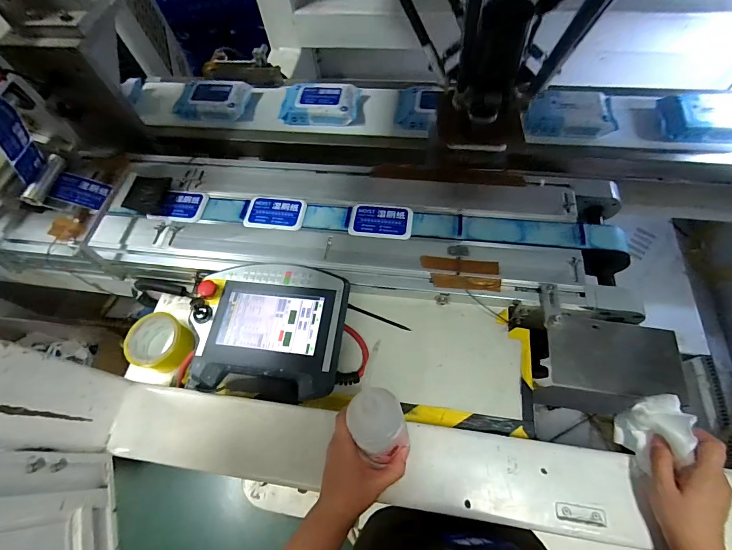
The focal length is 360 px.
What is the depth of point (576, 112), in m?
0.75
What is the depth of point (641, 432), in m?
0.40
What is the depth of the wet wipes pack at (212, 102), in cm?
86.8
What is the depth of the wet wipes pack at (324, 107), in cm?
83.6
